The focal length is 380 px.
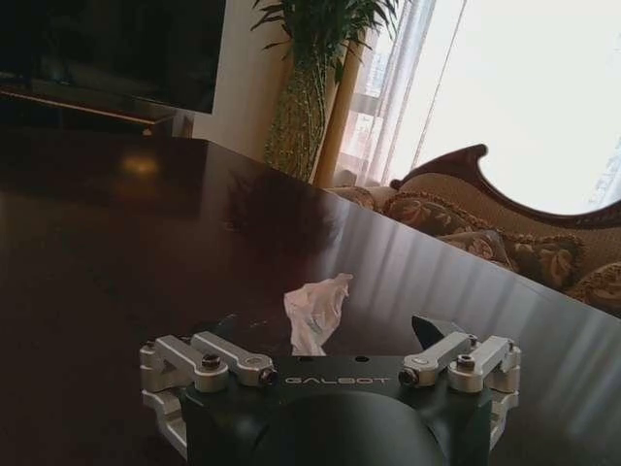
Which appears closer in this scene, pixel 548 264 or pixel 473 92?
pixel 548 264

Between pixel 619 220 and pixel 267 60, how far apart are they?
231.7cm

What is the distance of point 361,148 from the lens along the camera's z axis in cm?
270.3

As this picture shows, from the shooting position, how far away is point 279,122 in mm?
2057

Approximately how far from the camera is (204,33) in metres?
2.12

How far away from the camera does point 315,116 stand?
6.787 feet

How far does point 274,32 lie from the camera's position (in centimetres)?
267.1

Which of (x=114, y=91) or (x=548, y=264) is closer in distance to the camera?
(x=548, y=264)

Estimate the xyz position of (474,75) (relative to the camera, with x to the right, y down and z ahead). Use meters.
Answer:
(0.950, -0.901, 2.112)

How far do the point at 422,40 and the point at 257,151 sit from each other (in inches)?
55.16

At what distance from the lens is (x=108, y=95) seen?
85.15 inches

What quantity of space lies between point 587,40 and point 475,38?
1.721 ft

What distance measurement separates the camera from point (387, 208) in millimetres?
1599

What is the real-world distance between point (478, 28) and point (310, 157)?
1.17 meters

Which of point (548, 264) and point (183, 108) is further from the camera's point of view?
point (183, 108)

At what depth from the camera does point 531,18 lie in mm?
1907

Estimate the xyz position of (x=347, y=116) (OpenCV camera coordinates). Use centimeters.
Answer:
(29.9, -84.7, 268.0)
